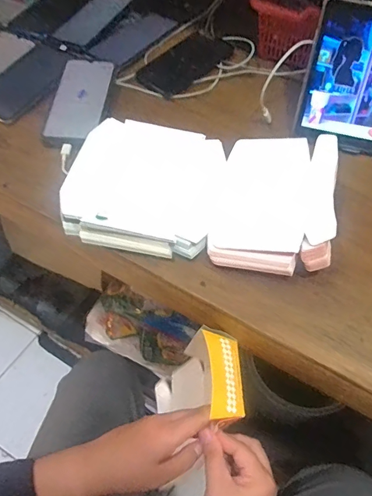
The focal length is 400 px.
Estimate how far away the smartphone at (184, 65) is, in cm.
64.2
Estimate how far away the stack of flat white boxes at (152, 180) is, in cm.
49.8
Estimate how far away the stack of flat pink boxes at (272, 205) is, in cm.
48.7
